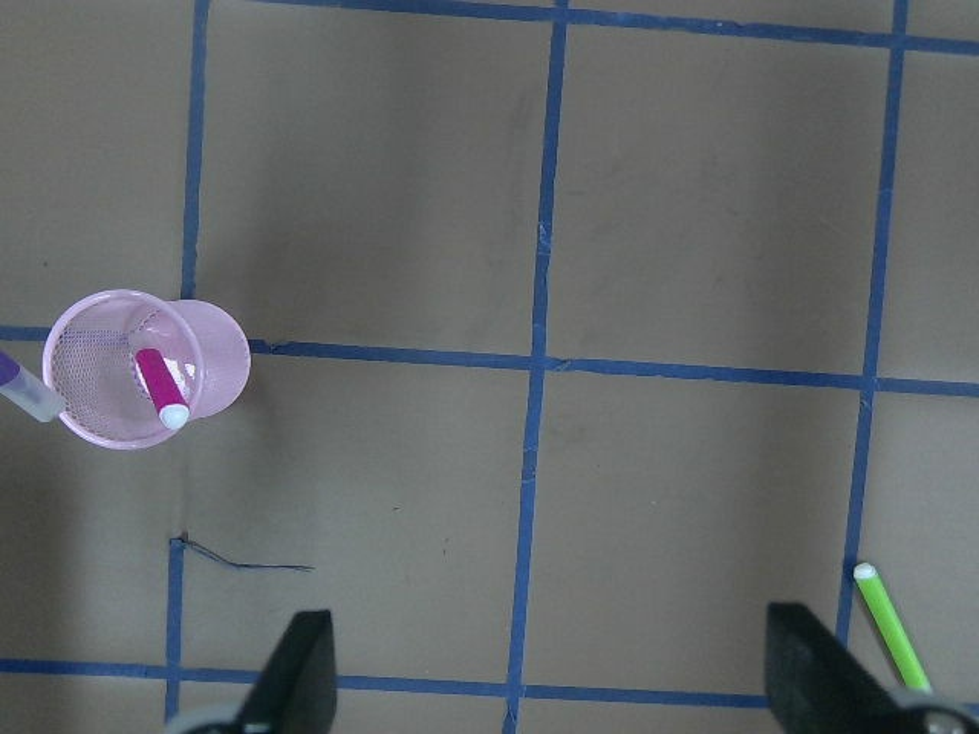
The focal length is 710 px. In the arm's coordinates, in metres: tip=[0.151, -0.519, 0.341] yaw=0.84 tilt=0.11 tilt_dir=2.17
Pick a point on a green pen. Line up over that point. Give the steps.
Green pen: at (868, 580)
Spot straight below the gripper: (498, 447)
Offset right in the image ≈ 0.262 m
Offset up in the image ≈ -0.101 m
Image right, in the arm's axes = (cos(yaw), sin(yaw)) = (cos(0.84), sin(0.84)) = (0.667, 0.745)
Image up, in the arm's axes = (-sin(yaw), cos(yaw)) = (-0.745, 0.667)
Move = offset right × image right + offset up × image up = 0.262 × (0.667, 0.745) + (-0.101) × (-0.745, 0.667) = (0.250, 0.128) m
New position = tip + move = (0.151, -0.519) + (0.250, 0.128) = (0.401, -0.391) m
Length of the move = √(0.250² + 0.128²) = 0.281 m
Lined up before the move (within 0.02 m)? 0.281 ≥ 0.02, so no
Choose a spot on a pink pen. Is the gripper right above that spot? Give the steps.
Pink pen: at (164, 393)
Spot straight below the gripper: (498, 447)
Offset right in the image ≈ -0.189 m
Offset up in the image ≈ 0.045 m
Image right, in the arm's axes = (cos(yaw), sin(yaw)) = (cos(0.84), sin(0.84)) = (0.667, 0.745)
Image up, in the arm's axes = (-sin(yaw), cos(yaw)) = (-0.745, 0.667)
Move = offset right × image right + offset up × image up = -0.189 × (0.667, 0.745) + 0.045 × (-0.745, 0.667) = (-0.160, -0.111) m
New position = tip + move = (0.151, -0.519) + (-0.160, -0.111) = (-0.009, -0.630) m
Length of the move = √((-0.160)² + (-0.111)²) = 0.195 m
Lined up (within 0.02 m)? 0.195 ≥ 0.02, so no
